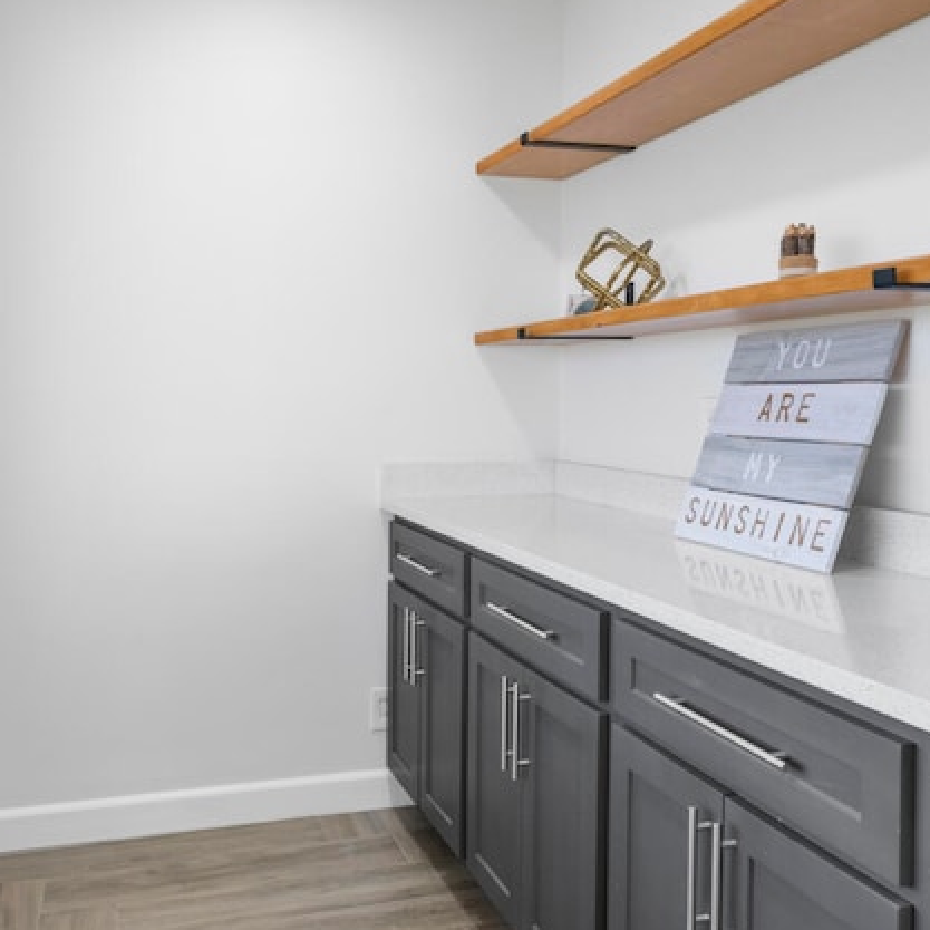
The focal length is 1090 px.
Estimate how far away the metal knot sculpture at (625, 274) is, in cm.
287.7
